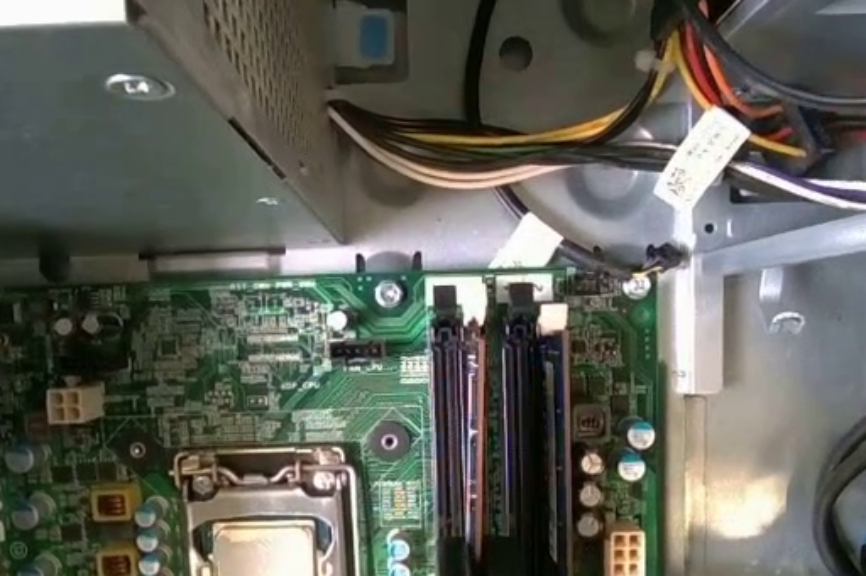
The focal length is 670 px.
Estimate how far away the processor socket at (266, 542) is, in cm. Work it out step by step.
True span: about 5.0 cm
Edges: (189, 552), (357, 531)
Apparent span = sqrt((357 - 189)^2 + (552 - 531)^2) = 169 px
Distance = focal length * true span / apparent span = 670 * 5.0 / 169 = 19.8 cm
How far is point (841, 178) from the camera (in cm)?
18.7
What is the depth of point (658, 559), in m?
0.21
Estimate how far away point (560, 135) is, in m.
0.19
